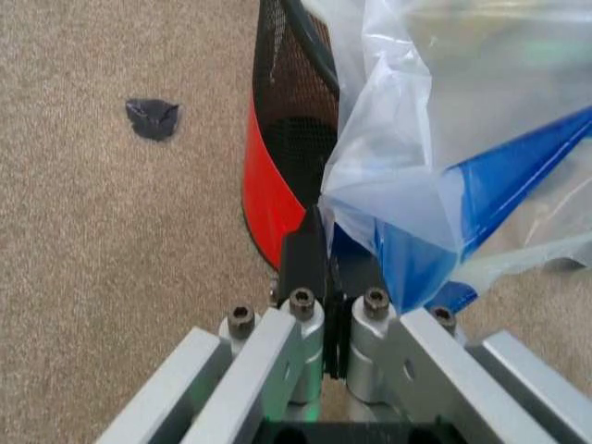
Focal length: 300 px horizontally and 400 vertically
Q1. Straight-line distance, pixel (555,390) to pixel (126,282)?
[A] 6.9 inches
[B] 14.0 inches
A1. [B] 14.0 inches

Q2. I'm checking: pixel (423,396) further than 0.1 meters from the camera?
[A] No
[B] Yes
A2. [A] No

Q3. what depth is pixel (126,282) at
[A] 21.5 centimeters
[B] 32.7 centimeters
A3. [B] 32.7 centimeters

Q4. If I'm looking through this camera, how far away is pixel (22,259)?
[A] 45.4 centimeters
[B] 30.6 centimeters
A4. [B] 30.6 centimeters

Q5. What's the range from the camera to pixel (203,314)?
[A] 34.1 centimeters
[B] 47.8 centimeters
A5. [A] 34.1 centimeters

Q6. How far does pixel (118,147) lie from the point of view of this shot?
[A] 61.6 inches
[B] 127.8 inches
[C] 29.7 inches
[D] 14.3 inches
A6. [D] 14.3 inches

